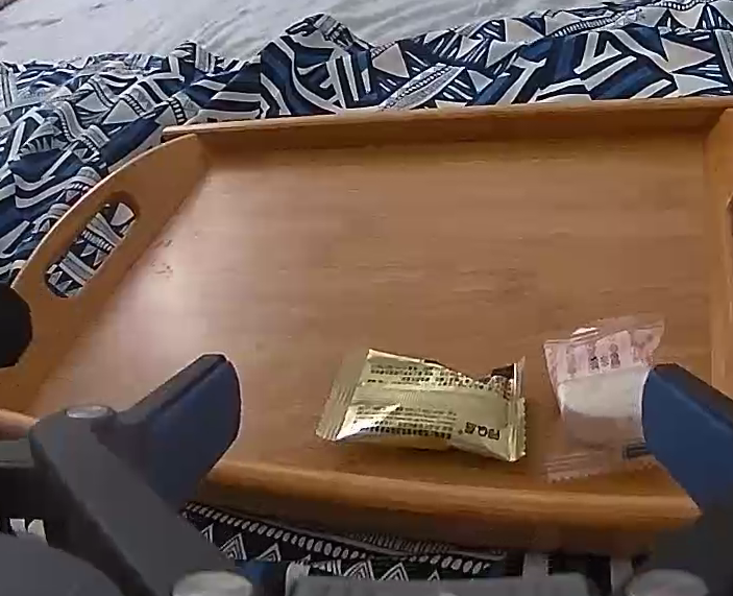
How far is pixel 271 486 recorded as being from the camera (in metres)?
0.258

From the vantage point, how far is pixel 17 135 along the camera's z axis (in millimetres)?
637

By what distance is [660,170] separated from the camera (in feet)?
1.177

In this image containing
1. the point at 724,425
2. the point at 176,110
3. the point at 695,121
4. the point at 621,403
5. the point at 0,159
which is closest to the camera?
the point at 724,425

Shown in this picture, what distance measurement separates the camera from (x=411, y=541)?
24.8 cm

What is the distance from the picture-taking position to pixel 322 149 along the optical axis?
0.457 meters

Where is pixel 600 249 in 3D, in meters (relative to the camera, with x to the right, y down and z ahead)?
(0.102, -0.020, 0.331)

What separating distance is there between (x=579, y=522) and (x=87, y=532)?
17.6 cm

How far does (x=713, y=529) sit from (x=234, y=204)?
1.302ft

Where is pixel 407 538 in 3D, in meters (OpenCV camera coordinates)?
(0.012, 0.079, 0.248)

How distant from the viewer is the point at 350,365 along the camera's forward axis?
1.021ft

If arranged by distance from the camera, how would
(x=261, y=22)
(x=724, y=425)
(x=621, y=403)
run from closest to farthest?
(x=724, y=425), (x=621, y=403), (x=261, y=22)

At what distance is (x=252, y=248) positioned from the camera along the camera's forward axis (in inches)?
15.83

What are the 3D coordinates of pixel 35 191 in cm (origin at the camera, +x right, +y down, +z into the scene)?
(-24.2, -7.0, 52.7)

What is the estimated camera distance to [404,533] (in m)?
0.247

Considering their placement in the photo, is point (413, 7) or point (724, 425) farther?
point (413, 7)

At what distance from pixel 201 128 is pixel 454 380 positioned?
0.932 feet

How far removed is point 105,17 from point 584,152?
74.4 cm

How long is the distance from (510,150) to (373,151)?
0.082m

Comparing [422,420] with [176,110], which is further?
[176,110]

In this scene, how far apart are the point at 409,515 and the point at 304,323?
12.9cm

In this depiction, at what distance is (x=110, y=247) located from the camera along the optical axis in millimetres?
428

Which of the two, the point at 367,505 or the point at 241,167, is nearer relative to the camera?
the point at 367,505
